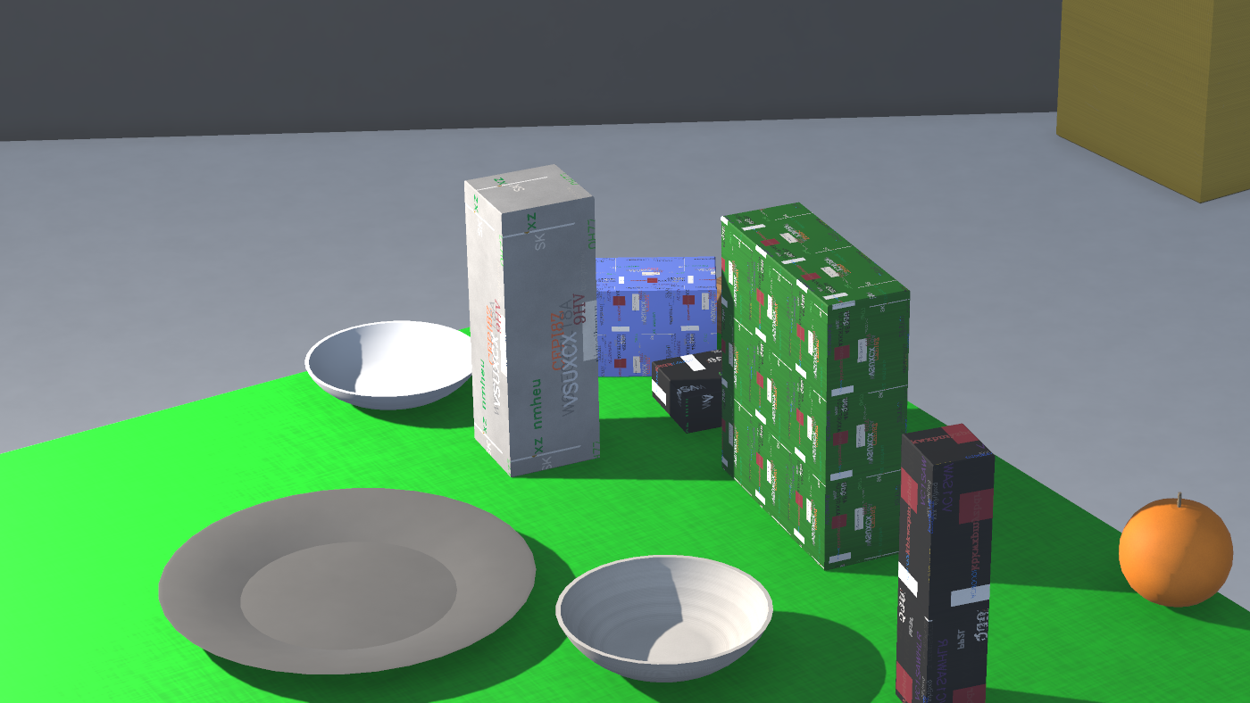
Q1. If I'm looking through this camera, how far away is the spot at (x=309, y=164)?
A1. Approximately 515 cm

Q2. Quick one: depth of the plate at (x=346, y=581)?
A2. Approximately 209 cm

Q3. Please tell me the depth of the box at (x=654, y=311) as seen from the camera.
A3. Approximately 235 cm

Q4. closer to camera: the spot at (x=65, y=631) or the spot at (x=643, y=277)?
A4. The spot at (x=65, y=631)

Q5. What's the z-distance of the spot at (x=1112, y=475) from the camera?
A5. Approximately 412 cm

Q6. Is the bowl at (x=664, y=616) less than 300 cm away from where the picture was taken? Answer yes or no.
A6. Yes

